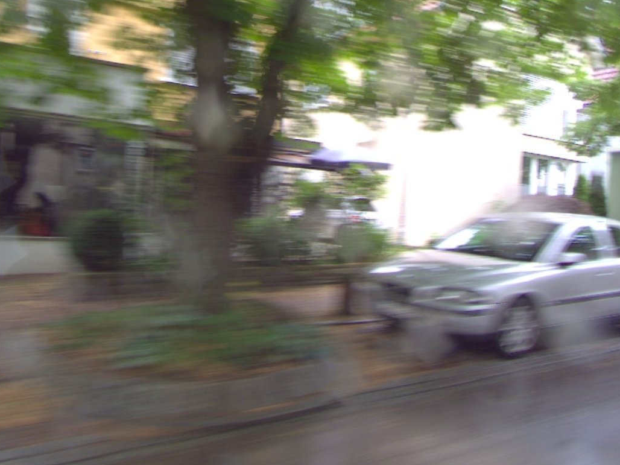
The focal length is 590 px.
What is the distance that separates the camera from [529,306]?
668 cm

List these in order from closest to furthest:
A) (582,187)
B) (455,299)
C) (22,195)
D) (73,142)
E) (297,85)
(455,299), (297,85), (22,195), (73,142), (582,187)

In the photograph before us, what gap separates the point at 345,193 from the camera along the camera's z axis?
11130mm

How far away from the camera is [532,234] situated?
910 centimetres

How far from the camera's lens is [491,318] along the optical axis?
249 inches

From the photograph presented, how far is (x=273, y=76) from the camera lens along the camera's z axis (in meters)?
5.66

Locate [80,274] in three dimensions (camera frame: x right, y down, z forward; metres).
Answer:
(-3.12, 0.55, 7.78)

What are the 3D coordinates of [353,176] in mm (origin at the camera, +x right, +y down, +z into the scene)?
(791, -1017, 11319)

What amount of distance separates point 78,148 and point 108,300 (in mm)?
8876

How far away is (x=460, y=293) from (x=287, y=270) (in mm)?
4160

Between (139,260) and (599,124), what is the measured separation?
14258 millimetres

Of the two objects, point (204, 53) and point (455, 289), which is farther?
point (455, 289)

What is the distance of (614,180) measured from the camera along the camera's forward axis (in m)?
26.0

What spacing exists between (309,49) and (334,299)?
3341 mm

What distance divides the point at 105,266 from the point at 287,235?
3.12 meters

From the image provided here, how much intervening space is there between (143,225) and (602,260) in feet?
23.4

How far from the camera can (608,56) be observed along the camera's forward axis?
7.77m

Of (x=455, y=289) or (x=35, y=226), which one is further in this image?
(x=35, y=226)

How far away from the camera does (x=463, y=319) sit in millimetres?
6148

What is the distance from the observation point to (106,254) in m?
8.03

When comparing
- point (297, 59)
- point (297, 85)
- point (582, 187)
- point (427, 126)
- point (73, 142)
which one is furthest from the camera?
point (582, 187)

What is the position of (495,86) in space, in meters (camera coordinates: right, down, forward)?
(2.93, -2.26, 9.89)

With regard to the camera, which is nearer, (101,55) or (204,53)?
(204,53)
